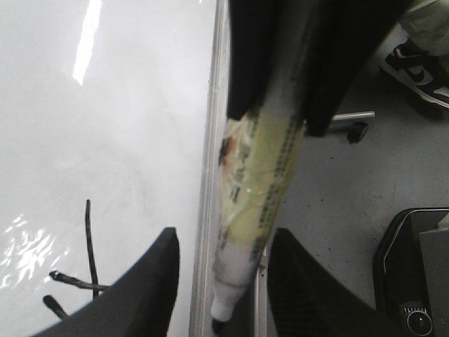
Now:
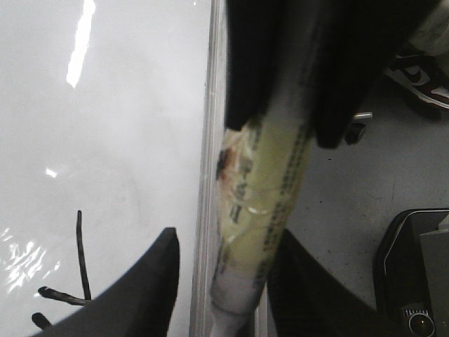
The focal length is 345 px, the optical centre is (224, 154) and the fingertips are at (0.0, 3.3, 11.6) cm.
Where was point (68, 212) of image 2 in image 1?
[78, 201]
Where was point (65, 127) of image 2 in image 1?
[74, 121]
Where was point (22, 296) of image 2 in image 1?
[33, 279]
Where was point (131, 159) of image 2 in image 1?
[137, 152]
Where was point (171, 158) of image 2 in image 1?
[175, 152]
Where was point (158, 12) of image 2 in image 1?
[163, 11]
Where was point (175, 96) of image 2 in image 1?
[180, 92]
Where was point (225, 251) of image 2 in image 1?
[225, 229]
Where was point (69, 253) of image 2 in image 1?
[78, 239]
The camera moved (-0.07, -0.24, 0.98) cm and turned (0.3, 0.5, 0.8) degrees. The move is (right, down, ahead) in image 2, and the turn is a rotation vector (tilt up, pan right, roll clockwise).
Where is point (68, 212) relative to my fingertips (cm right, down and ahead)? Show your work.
Same point in image 1: (78, 201)
Lens distortion: small
Corrected for the turn = (78, 201) rotated by (-0.3, -0.5, -0.8) degrees = (75, 205)
Disparity in x = 75 - 68 = 7 px, too small to triangulate
Depth by eye ≈ 19.8 cm
Right of the camera = (x - centre x) * depth / focal length = (68 - 224) * 19.8 / 345 = -9.0 cm
Down from the camera = (y - centre y) * depth / focal length = (212 - 154) * 19.8 / 345 = 3.3 cm
Offset = (right, down, depth) - fingertips = (-9.0, 3.3, 19.8) - (0.0, 3.3, 11.6) = (-9.0, 0.0, 8.2) cm
Would closing now pinch that exact spot? no
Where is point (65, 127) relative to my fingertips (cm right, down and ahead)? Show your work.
Same point in image 1: (74, 121)
Lens distortion: small
Corrected for the turn = (74, 121) rotated by (-0.3, -0.5, -0.8) degrees = (70, 125)
Disparity in x = 70 - 65 = 5 px, too small to triangulate
Depth by eye ≈ 21.1 cm
Right of the camera = (x - centre x) * depth / focal length = (65 - 224) * 21.1 / 345 = -9.7 cm
Down from the camera = (y - centre y) * depth / focal length = (127 - 154) * 21.1 / 345 = -1.7 cm
Offset = (right, down, depth) - fingertips = (-9.7, -1.7, 21.1) - (0.0, 3.3, 11.6) = (-9.7, -5.0, 9.5) cm
Would closing now pinch that exact spot? no
